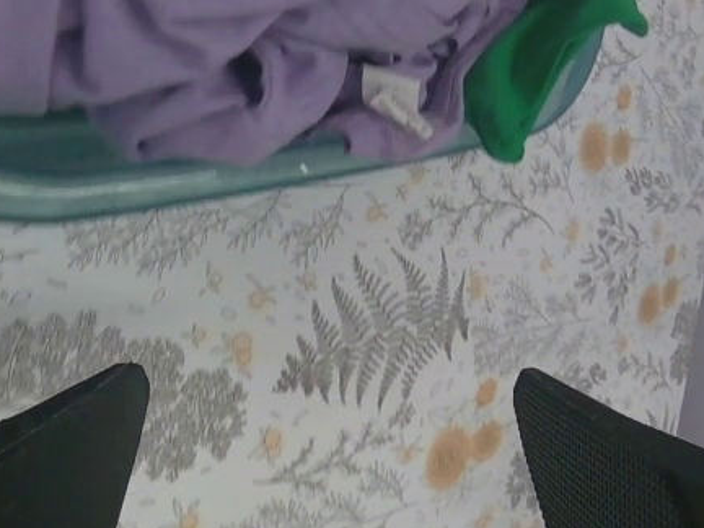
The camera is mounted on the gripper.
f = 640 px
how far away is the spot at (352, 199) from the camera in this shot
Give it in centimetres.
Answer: That's 36.1 cm.
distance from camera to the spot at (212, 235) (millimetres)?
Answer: Somewhere near 308 mm.
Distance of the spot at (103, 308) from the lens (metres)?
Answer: I'd say 0.277 m.
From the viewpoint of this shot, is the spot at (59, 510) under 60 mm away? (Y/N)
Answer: N
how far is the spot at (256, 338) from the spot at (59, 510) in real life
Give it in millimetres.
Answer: Around 229 mm, point to point.
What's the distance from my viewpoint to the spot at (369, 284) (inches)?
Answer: 14.8 in from the camera.
